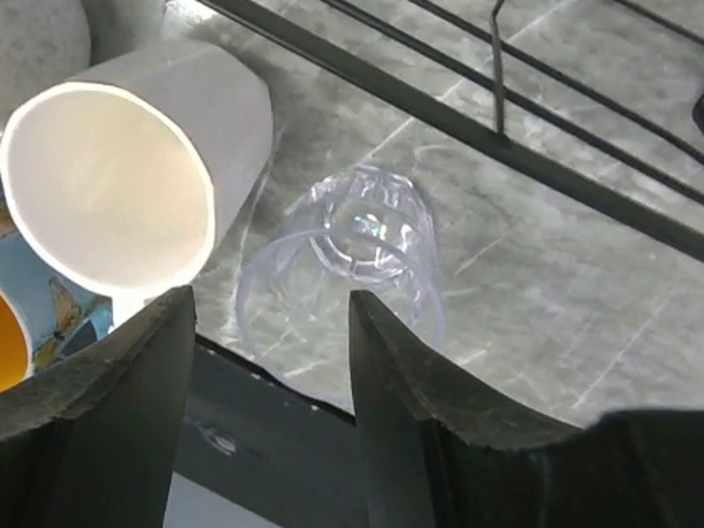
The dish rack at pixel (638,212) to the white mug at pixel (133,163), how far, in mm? Around 185 millimetres
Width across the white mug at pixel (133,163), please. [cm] Around 7.5 centimetres
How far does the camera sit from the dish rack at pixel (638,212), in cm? Around 14.4 centimetres
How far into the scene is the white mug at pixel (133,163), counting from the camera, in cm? Around 25.8 centimetres
